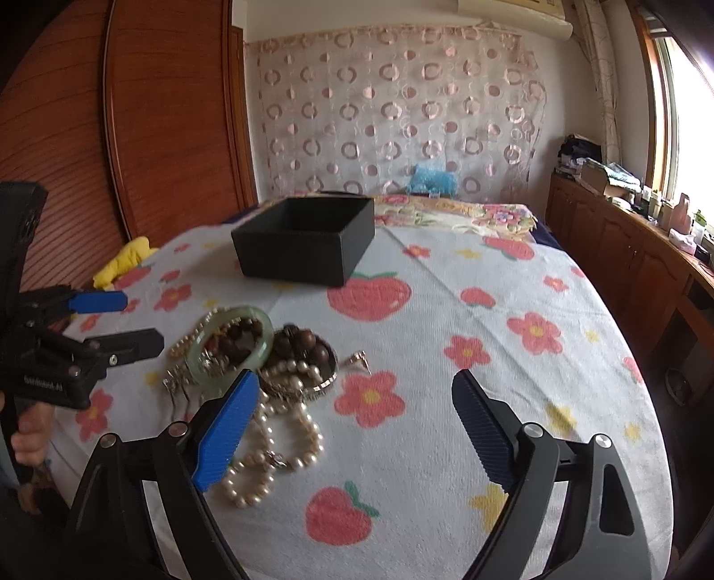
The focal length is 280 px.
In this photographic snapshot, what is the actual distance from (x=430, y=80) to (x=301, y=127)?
108.0 centimetres

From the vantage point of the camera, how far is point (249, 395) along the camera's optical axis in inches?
3.90

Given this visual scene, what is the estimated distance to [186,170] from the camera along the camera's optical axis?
909 millimetres

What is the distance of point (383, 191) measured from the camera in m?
2.069

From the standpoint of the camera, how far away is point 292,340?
172 mm

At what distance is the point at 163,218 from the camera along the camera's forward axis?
847mm

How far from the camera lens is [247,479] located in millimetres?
120

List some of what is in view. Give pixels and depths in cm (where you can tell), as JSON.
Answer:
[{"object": "wooden headboard", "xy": [147, 125]}, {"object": "pearl necklace", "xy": [276, 446]}, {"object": "yellow plush toy", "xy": [123, 261], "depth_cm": 50.7}, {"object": "pale green jade bangle", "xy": [232, 343]}]

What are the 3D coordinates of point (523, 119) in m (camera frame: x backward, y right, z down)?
(-1.400, 1.222, -1.326)

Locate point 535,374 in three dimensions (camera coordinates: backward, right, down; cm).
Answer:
(-16.6, 13.3, 5.5)

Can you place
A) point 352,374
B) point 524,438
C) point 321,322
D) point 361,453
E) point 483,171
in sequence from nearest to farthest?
point 524,438, point 361,453, point 352,374, point 321,322, point 483,171

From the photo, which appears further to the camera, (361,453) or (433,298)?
(433,298)

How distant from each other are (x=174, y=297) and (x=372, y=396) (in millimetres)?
260

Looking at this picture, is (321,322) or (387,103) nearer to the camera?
(321,322)

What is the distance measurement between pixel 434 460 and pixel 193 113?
1.371 metres

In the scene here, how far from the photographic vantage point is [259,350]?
16.3 cm

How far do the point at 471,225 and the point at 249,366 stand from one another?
3.868ft

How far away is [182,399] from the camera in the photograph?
0.164 metres
